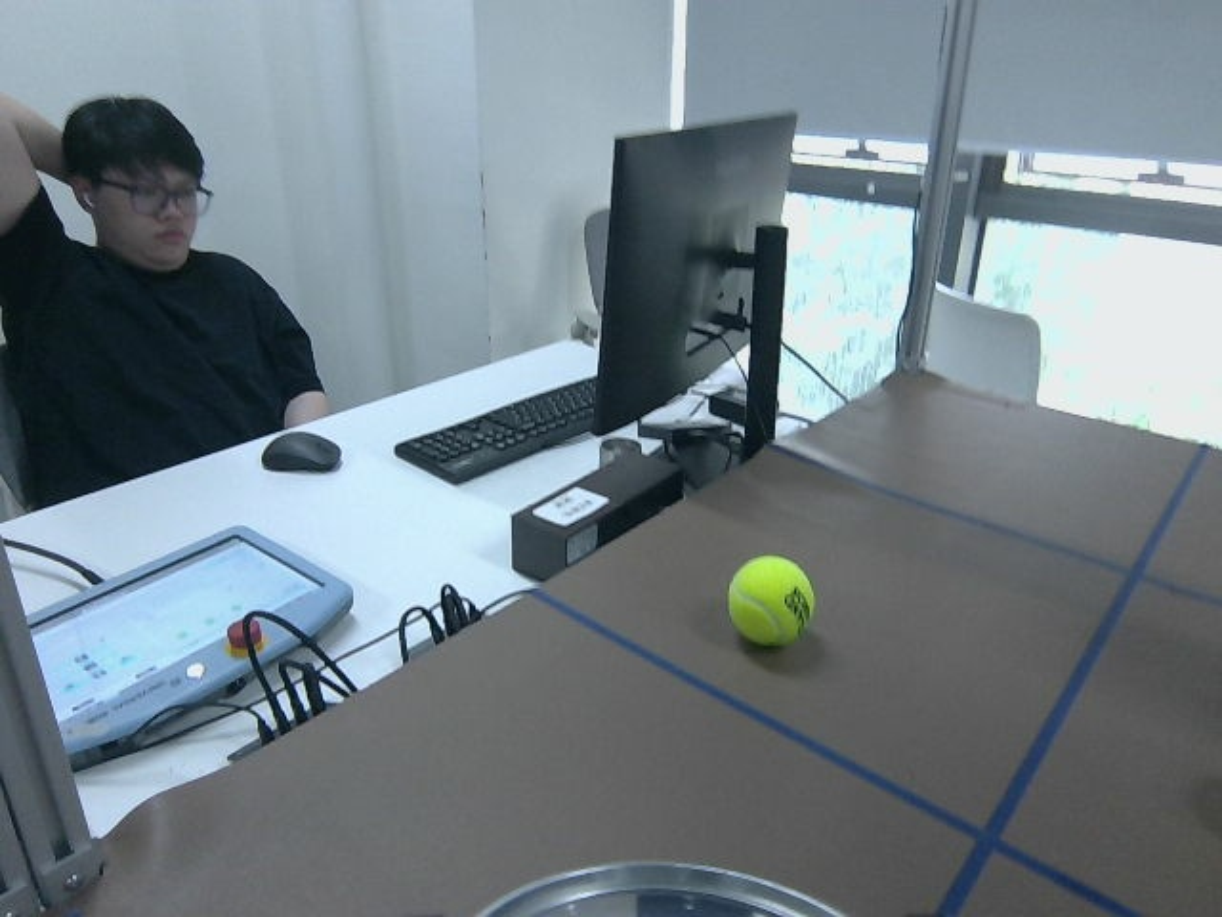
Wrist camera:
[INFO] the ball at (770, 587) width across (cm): 6.7
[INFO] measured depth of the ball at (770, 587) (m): 0.685
